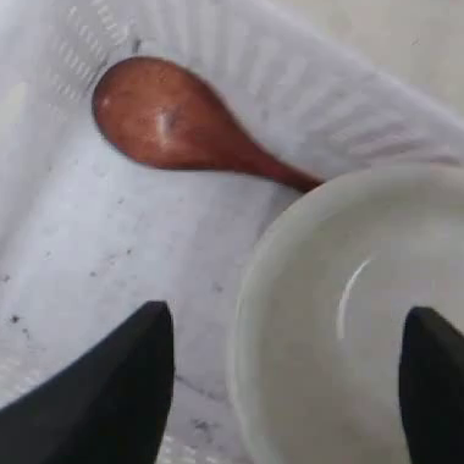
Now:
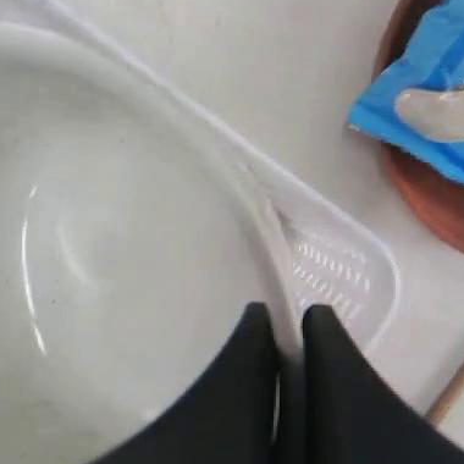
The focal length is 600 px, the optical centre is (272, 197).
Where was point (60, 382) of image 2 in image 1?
hidden
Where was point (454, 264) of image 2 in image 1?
out of view
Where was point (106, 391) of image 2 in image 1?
out of view
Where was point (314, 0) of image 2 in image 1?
out of view
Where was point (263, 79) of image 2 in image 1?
out of view
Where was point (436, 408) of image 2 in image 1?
out of view
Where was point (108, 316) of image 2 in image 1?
out of view
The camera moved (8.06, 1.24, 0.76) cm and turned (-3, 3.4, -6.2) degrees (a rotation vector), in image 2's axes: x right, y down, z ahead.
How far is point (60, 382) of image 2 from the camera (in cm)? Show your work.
Match in image 1: hidden, so can't triangulate
Depth by eye ≈ 15.6 cm
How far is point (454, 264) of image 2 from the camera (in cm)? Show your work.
Match in image 1: out of view, so can't triangulate
Depth by eye ≈ 27.7 cm
